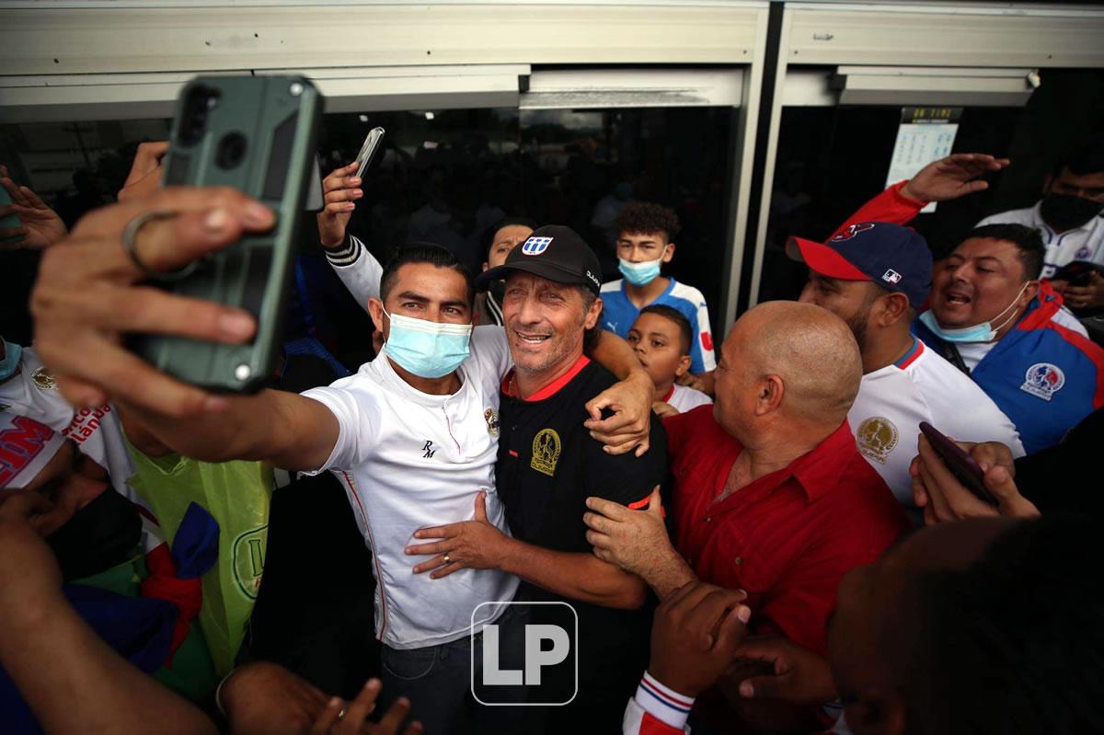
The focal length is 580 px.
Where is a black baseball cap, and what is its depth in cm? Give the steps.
Position in the image: (550, 259)
Edge pixels: (479, 274), (596, 258)
Span in pixels = √((596 - 479)² + (274 - 258)²) = 118 px
True span ≈ 17.3 cm
Depth = focal length × true span / span in pixels = 580 × 17.3 / 118 = 85.0 cm
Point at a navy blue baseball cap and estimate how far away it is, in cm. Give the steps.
Position in the image: (872, 258)
Edge pixels: (786, 243), (931, 269)
Span in pixels = √((931 - 786)² + (269 - 243)²) = 147 px
True span ≈ 25.2 cm
Depth = focal length × true span / span in pixels = 580 × 25.2 / 147 = 99.4 cm
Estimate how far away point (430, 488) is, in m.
0.813
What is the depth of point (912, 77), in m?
1.501
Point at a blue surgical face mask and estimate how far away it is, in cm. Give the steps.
Position in the image: (971, 331)
Edge pixels: (933, 332), (1015, 316)
Span in pixels = √((1015 - 933)² + (332 - 316)²) = 84 px
True span ≈ 16.1 cm
Depth = focal length × true span / span in pixels = 580 × 16.1 / 84 = 111.2 cm
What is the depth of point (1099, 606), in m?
0.421
